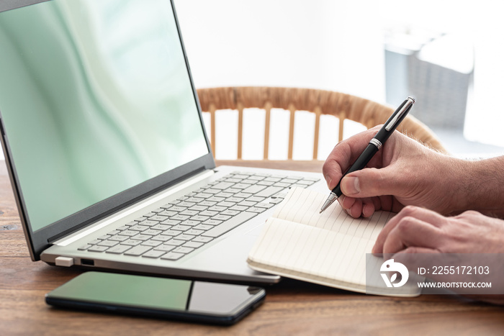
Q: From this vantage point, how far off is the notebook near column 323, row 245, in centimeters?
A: around 62.1 centimeters
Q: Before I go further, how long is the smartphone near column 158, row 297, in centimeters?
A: around 14.9 centimeters
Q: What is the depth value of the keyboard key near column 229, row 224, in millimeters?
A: around 687 millimeters
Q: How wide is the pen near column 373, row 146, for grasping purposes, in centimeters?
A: around 0.9 centimeters
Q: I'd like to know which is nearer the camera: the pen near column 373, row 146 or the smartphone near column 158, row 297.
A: the smartphone
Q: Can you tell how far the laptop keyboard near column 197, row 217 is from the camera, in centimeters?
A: around 70.6 centimeters
